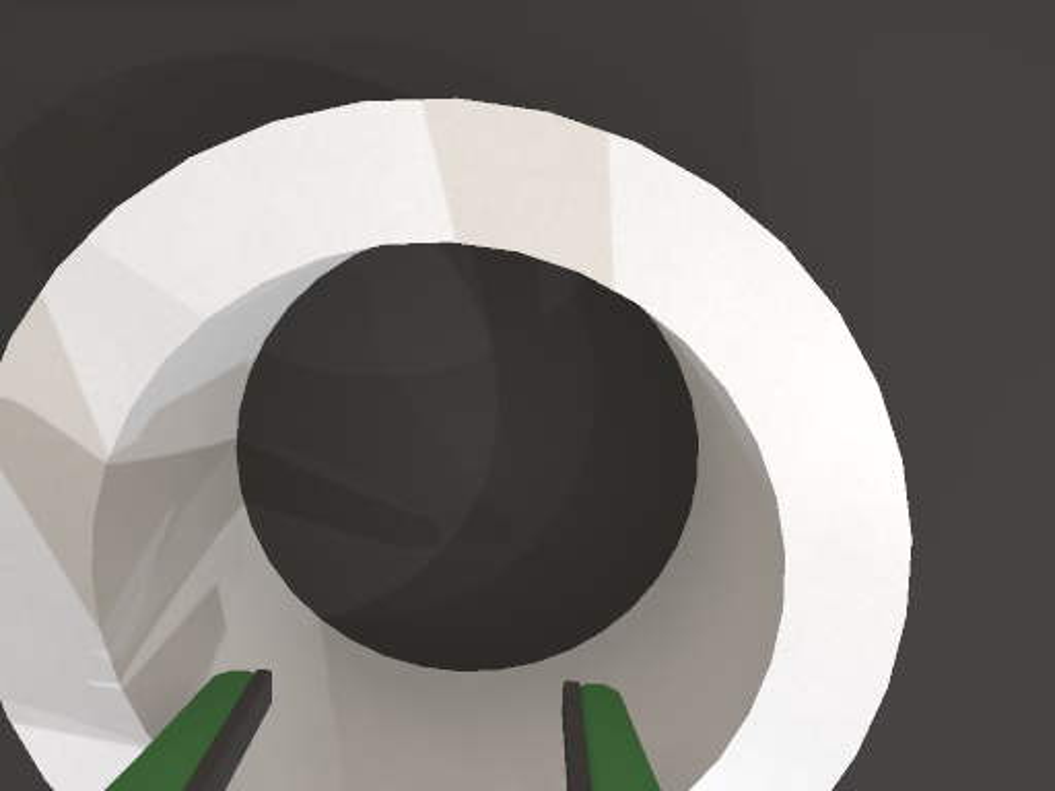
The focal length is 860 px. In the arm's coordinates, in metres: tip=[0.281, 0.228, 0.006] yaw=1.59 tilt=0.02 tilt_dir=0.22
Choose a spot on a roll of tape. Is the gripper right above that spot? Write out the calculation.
Roll of tape: pixel (198, 592)
Where the gripper would land: (443, 571)
Offset right in the image ~ -0.032 m
Offset up in the image ~ 0.007 m, ignoring height (the point only appears below the landing spot because of the viewpoint)
Image right, in the arm's axes = (cos(yaw), sin(yaw)) = (cos(1.59), sin(1.59)) = (-0.019, 1.000)
Image up, in the arm's axes = (-sin(yaw), cos(yaw)) = (-1.000, -0.019)
Move = offset right * image right + offset up * image up = -0.032 * (-0.019, 1.000) + 0.007 * (-1.000, -0.019) = (-0.006, -0.032) m
Goal = tip + move = (0.281, 0.228) + (-0.006, -0.032) = (0.275, 0.196) m
Distance to move = sqrt((-0.006)**2 + (-0.032)**2) = 0.033 m
Lined up (within 0.02 m)? 0.033 >= 0.02, so no
